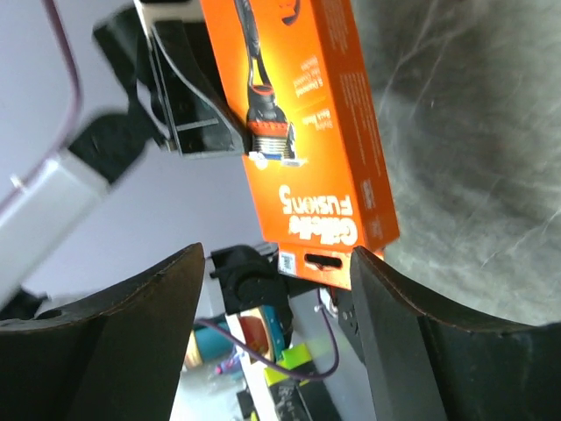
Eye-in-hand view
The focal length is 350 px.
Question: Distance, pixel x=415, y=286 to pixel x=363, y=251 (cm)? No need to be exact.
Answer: approx. 4 cm

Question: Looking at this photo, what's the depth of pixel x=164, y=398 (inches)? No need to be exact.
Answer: approx. 4 in

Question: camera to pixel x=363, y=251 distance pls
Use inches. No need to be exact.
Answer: approx. 5 in

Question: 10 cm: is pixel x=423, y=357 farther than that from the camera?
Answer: nope

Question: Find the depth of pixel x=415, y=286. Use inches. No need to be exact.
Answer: approx. 4 in

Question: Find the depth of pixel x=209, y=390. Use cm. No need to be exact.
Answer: approx. 255 cm

